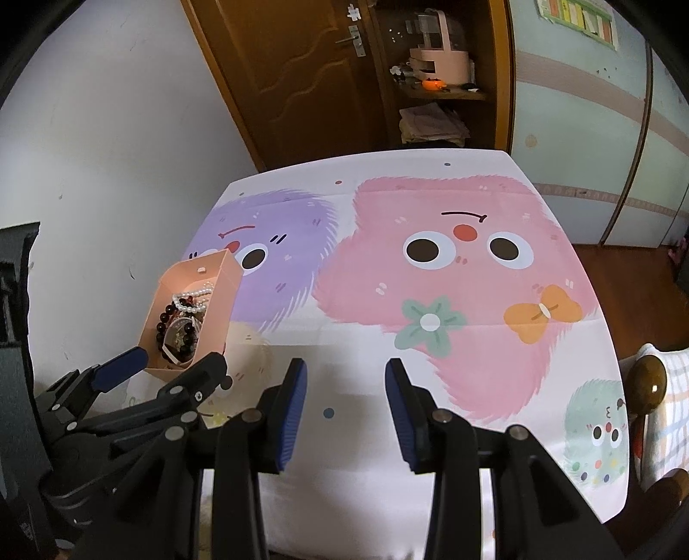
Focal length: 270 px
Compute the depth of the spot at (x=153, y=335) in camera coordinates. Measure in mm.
I'd say 301mm.
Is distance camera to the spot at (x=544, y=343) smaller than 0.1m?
no
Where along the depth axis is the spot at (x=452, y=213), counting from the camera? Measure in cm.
Depth: 34.4cm.
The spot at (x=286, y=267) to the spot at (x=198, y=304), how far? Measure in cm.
Roughly 14.2cm.
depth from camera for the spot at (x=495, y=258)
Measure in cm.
The spot at (x=495, y=258) sits about 28.5cm away.
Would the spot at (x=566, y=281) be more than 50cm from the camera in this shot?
no
